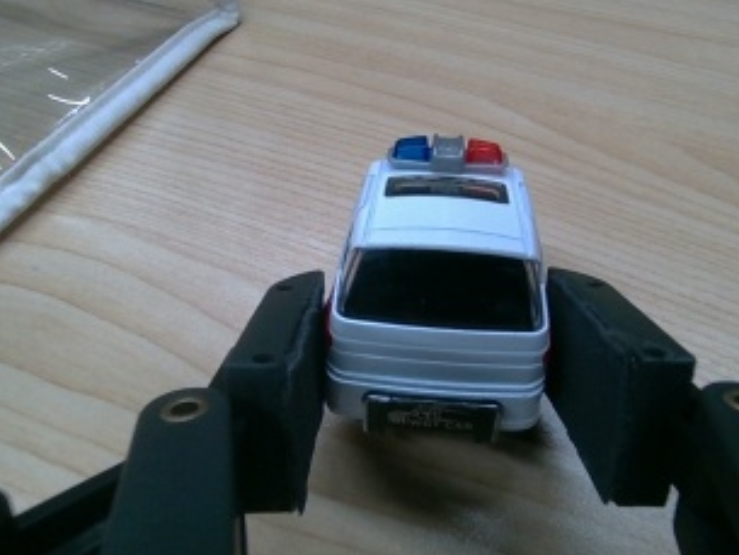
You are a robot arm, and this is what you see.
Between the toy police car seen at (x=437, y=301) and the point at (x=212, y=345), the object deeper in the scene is the point at (x=212, y=345).
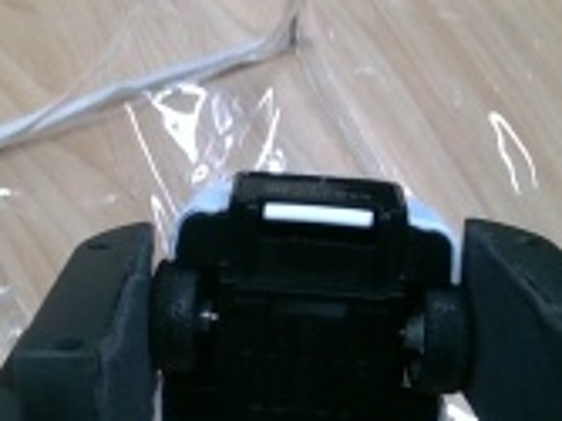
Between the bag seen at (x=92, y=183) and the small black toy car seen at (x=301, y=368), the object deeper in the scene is the bag.
